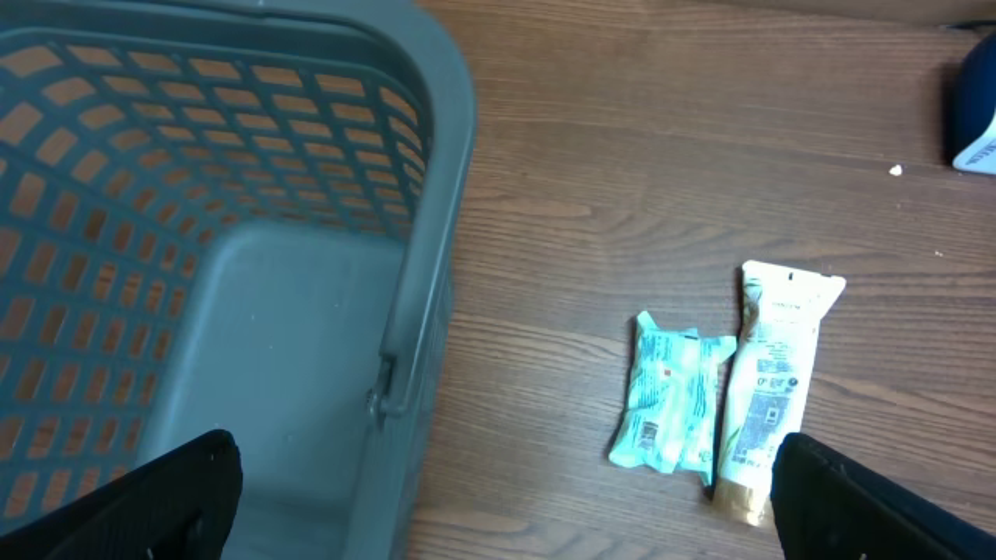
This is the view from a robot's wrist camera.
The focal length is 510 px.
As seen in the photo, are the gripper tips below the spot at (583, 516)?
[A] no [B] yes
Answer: A
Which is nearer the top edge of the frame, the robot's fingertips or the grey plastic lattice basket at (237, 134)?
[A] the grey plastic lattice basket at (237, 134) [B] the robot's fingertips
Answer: A
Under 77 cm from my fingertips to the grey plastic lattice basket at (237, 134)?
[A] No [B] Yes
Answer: B
